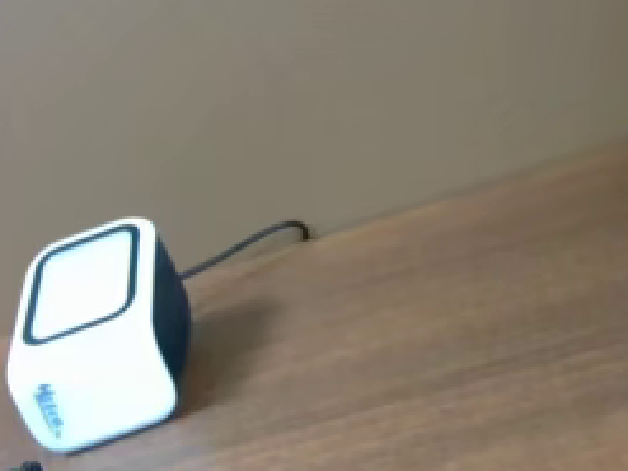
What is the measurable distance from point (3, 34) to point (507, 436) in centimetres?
44.5

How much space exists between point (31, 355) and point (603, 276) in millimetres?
328

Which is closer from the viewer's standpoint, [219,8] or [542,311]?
[542,311]

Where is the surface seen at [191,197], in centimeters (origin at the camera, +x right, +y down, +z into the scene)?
(-8.9, -3.0, 65.0)

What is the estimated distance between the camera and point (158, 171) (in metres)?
0.64

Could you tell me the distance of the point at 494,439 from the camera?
37.2cm

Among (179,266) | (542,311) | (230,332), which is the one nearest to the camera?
(542,311)

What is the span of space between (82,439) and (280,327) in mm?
132

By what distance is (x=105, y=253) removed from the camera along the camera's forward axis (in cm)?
54.5

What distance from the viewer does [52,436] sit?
0.51 m

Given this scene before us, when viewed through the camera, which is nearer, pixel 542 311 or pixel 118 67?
pixel 542 311

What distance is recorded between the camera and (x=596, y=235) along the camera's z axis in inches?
19.21

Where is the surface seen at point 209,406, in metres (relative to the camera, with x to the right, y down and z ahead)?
(-0.058, 0.098, 0.499)

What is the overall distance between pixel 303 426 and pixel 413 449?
0.07m

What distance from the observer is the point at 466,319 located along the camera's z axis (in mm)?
468

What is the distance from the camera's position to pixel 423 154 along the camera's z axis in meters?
0.61

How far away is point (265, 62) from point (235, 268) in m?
0.16

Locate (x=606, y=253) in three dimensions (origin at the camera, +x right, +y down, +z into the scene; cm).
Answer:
(17.2, 1.1, 46.7)

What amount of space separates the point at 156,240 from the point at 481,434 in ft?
0.84

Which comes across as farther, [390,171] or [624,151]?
[390,171]

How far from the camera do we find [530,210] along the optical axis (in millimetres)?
551

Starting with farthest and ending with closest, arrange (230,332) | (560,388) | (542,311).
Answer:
(230,332)
(542,311)
(560,388)

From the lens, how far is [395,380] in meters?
0.45
